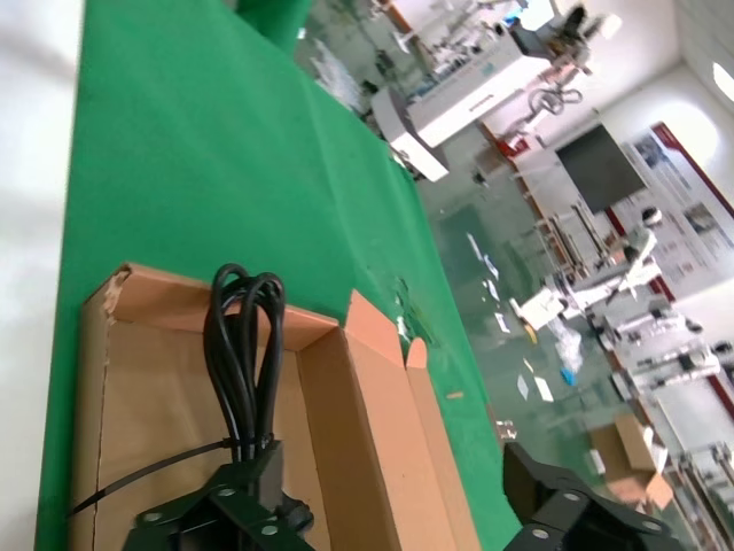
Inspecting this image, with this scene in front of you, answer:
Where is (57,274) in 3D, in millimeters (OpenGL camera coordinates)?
(-175, 2, -250)

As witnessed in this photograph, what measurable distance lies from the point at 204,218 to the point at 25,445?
209mm

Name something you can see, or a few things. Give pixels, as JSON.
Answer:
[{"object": "cable", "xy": [240, 343]}]

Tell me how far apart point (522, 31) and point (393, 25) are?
8.101ft

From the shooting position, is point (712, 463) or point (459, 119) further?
point (712, 463)

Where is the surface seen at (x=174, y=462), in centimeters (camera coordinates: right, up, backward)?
(-11.2, -10.5, -25.6)

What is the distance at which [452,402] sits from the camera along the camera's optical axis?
56.8 cm

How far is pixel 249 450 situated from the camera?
24.1cm

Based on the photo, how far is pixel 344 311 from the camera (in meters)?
0.473

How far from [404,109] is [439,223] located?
0.885 metres

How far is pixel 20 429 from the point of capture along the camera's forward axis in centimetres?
20.4

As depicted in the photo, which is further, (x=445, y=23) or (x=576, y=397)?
(x=445, y=23)

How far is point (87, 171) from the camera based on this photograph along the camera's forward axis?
0.296 metres

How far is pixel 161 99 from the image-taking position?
0.389 m

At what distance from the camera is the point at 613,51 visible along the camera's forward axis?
5240 millimetres

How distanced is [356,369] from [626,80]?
6.532 metres

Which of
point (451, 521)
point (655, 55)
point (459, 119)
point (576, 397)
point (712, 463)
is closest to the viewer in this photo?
point (451, 521)

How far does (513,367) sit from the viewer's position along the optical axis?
3099mm
